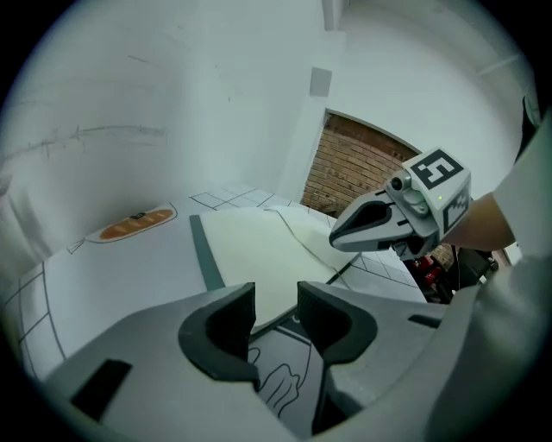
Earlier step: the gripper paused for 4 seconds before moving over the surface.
- What depth would a depth sensor at the camera report for the point at (250,251)? Reply in plain English.
- Maybe 18.9 centimetres.
- How far is the point at (358,135) from where the picture was taken? Reply in plain English.
- The camera is 97.2 centimetres from the point at (358,135).
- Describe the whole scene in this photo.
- A wide-angle view from a gripper looks over a white surface with black line drawings, where a large pale, flat item with a dark strip along one side is lying. White walls rise behind it, with an opening showing brickwork on the right. Another hand-held gripper with black-and-white square markers reaches in from the right.
- the depth at the point at (278,237)? Reply in plain English.
- It's about 24.1 centimetres away.
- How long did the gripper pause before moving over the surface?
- 4 seconds
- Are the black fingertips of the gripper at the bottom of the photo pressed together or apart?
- They are apart, with a gap between them.
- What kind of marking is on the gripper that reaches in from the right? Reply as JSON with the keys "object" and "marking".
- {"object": "gripper on the right", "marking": "black-and-white square marker"}
